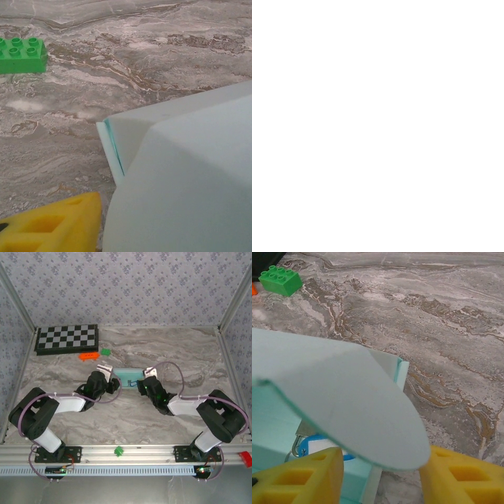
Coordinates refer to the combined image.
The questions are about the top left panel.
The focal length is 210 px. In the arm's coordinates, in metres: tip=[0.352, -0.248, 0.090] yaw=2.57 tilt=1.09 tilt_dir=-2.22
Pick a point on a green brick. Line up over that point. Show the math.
Green brick: at (17, 54)
Where the gripper would land: (139, 231)
Gap right in the image ≈ -0.131 m
Gap up in the image ≈ 0.151 m
Image right, in the arm's axes = (cos(yaw), sin(yaw)) = (cos(2.57), sin(2.57)) = (-0.841, 0.541)
Image up, in the arm's axes = (-sin(yaw), cos(yaw)) = (-0.541, -0.841)
Move = gap right × image right + gap up × image up = -0.131 × (-0.841, 0.541) + 0.151 × (-0.541, -0.841) = (0.028, -0.198) m
Target = tip + move = (0.352, -0.248) + (0.028, -0.198) = (0.380, -0.446) m
Length of the move = √(0.028² + (-0.198)²) = 0.200 m
Already lined up (within 0.02 m)? 0.200 ≥ 0.02, so no
